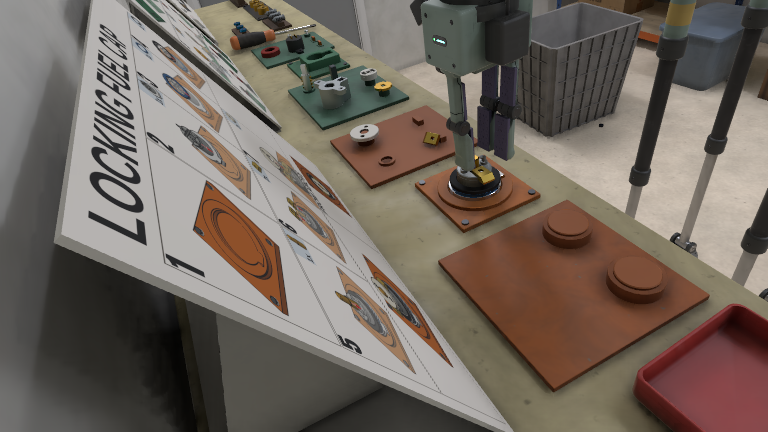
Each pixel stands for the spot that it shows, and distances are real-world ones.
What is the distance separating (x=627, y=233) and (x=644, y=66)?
8.189 ft

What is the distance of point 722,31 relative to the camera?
2.091m

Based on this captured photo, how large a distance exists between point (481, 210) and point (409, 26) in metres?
2.601

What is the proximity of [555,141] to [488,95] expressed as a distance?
174.6cm

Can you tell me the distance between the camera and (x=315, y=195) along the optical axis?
45.0 cm

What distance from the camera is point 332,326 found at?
215 mm

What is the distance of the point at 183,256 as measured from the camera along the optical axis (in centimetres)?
16.0

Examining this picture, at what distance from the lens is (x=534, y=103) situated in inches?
82.84

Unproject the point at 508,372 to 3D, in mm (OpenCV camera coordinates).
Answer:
(95, 120, 363)

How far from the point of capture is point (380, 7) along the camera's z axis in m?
2.710

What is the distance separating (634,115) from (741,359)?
82.62 inches

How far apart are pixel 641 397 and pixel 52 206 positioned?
1.313ft

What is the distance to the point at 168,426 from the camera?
326 millimetres

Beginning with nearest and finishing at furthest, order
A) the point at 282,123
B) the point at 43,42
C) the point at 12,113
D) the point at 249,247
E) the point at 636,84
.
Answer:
the point at 249,247 → the point at 12,113 → the point at 43,42 → the point at 282,123 → the point at 636,84

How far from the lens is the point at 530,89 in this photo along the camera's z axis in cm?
207.3

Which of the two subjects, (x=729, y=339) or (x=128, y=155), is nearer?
(x=128, y=155)

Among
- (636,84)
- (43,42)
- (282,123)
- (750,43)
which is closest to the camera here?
(43,42)

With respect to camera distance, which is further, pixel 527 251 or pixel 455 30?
pixel 527 251

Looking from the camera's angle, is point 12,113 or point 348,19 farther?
point 348,19

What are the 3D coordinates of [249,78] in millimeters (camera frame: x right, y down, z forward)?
(-265, -271, 935)

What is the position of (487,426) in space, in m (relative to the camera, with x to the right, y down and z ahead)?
(0.063, 0.128, 0.289)

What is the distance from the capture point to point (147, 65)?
33.7cm

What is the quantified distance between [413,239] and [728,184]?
1716mm
